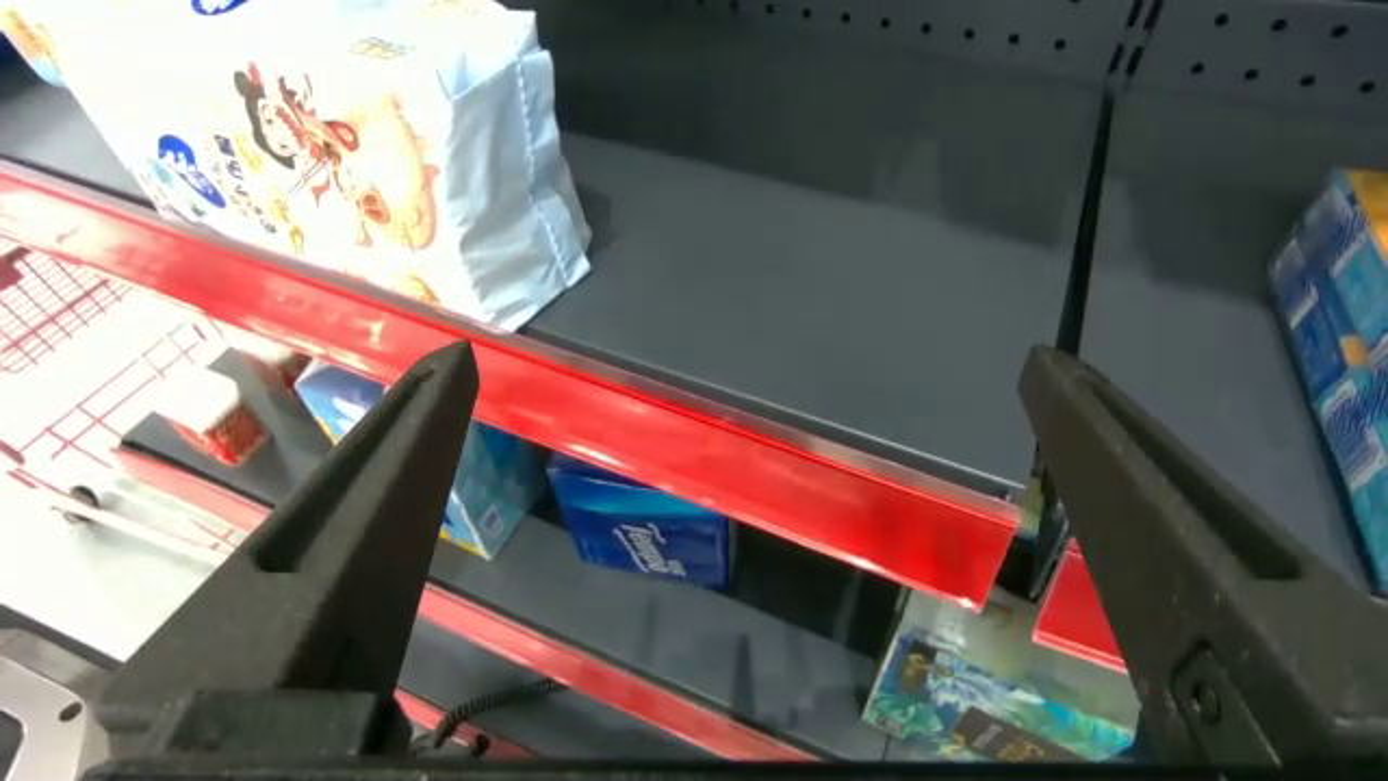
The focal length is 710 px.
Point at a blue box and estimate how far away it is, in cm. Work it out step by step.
Position in the image: (643, 532)
Edges: (557, 501), (730, 566)
Size in pixels = √((730 - 557)² + (566 - 501)²) = 185 px
Real size ≈ 15.7 cm
Distance from the camera = focal length · real size / size in pixels = 710 · 15.7 / 185 = 60.3 cm
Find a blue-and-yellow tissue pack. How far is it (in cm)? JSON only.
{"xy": [1332, 261], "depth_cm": 25.1}
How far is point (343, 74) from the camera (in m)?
0.225
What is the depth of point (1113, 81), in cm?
39.4
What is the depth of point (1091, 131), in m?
0.364
